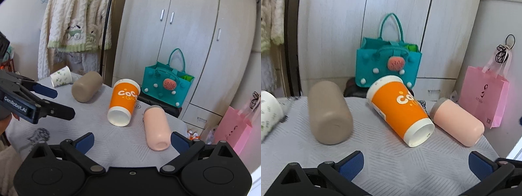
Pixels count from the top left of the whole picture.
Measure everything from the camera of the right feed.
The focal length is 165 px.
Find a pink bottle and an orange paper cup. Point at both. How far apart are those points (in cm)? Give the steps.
Pink bottle: at (457, 124), depth ≈ 31.4 cm
Orange paper cup: at (400, 111), depth ≈ 28.0 cm
Difference across the image ≈ 11.1 cm
Depth difference = 31.4 − 28.0 = 3.4 cm
Straight-line distance = √(difference across the image² + depth difference²) = √(11.1² + 3.4²) = 11.6 cm
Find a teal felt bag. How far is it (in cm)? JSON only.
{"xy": [388, 66], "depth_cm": 66.6}
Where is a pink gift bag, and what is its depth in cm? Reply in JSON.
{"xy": [484, 95], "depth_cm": 81.9}
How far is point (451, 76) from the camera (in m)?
1.12
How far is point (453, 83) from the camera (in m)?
1.16
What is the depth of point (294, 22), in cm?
56.4
